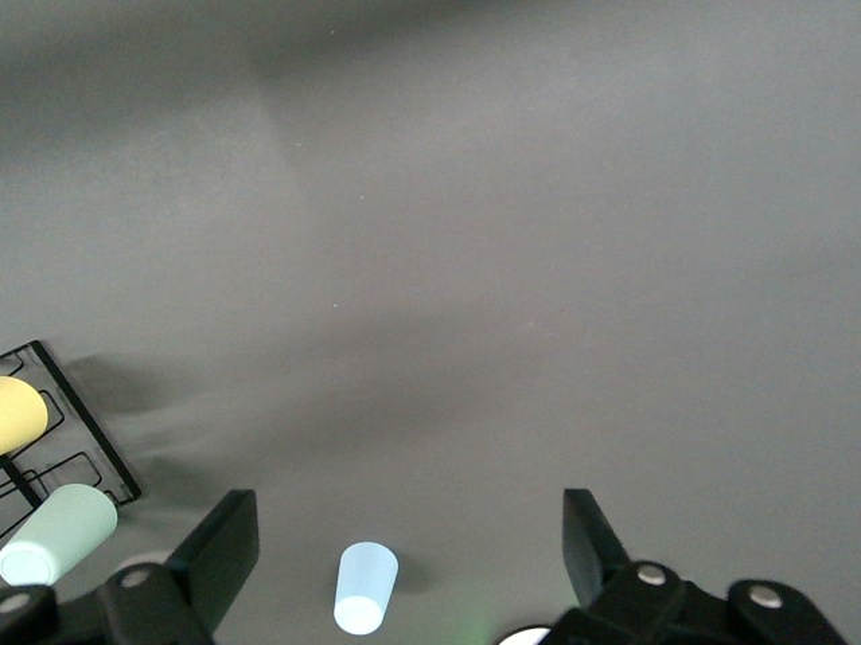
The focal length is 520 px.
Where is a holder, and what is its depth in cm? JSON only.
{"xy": [67, 429], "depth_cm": 63.3}
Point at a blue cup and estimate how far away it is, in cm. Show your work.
Position in the image: (366, 587)
Endpoints: (337, 581), (390, 595)
Span in pixels = √((390 - 337)² + (595 - 581)²) = 55 px
Physical span ≈ 6.7 cm
Distance from the camera = focal length × physical span / span in pixels = 520 × 6.7 / 55 = 63.3 cm
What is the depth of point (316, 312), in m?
0.579
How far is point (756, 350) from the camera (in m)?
0.582
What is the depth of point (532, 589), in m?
0.693
